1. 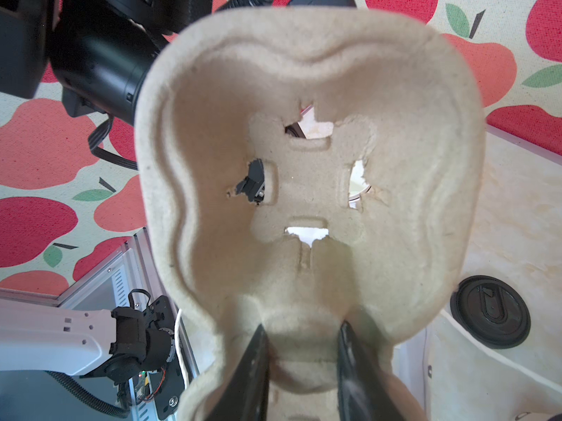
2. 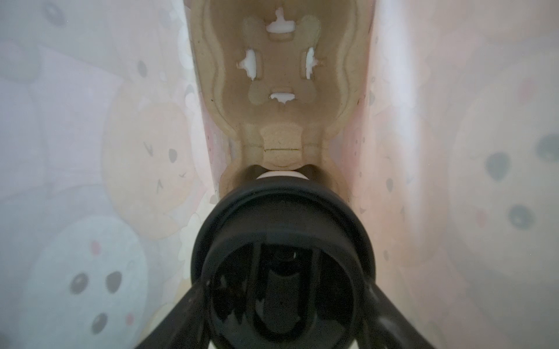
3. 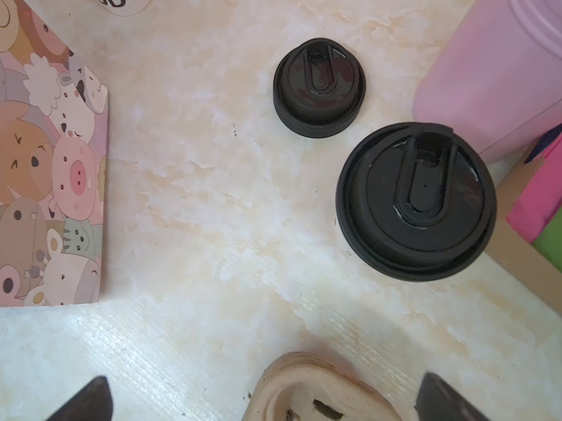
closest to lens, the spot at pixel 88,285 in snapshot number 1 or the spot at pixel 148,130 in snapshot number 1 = spot at pixel 148,130 in snapshot number 1
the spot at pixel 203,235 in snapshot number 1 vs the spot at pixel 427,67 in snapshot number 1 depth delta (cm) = 2.7
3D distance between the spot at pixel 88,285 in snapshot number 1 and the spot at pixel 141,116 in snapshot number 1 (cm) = 74.7
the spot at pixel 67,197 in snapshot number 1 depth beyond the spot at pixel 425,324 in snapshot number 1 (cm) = 44.8
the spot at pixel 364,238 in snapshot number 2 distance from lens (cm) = 8.2
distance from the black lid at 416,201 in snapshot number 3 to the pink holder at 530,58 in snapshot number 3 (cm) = 11.3
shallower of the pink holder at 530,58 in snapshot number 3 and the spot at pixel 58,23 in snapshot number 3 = pink holder at 530,58 in snapshot number 3
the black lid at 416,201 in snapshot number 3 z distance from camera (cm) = 17.9
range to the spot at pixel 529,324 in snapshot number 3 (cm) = 28.6
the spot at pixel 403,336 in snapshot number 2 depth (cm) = 6.1
